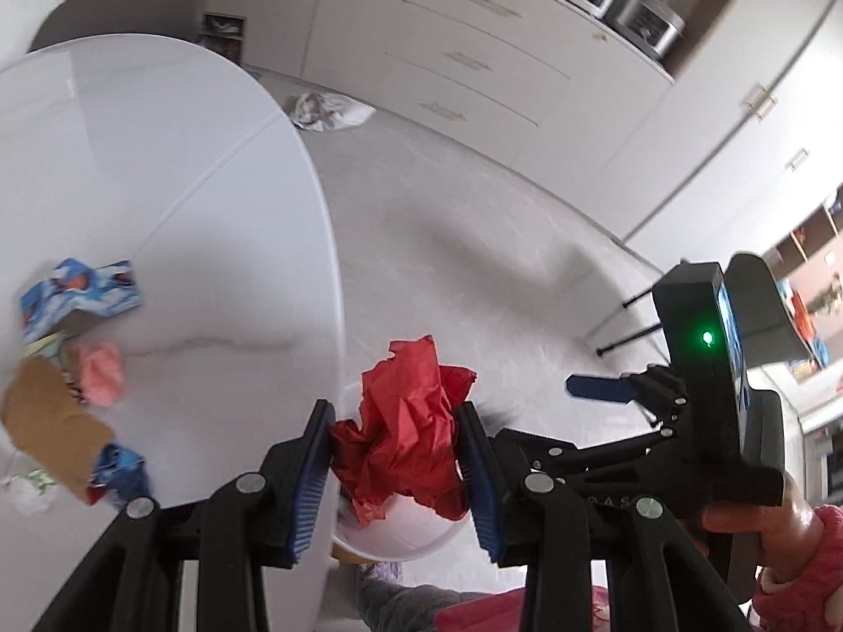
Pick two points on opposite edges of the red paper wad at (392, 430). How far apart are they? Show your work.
True size: about 3.6 cm
Edges: (333, 427), (456, 434)
Apparent size = sqrt((456 - 333)^2 + (434 - 427)^2) = 123 px
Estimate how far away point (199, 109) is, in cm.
34.6
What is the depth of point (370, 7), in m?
1.224
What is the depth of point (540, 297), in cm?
143.4
